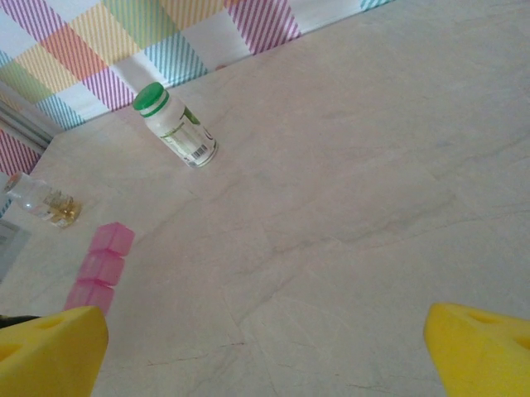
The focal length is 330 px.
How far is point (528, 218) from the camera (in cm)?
21.4
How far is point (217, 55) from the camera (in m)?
0.53
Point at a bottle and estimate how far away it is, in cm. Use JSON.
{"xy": [168, 117], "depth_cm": 36.1}
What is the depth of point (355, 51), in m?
0.40
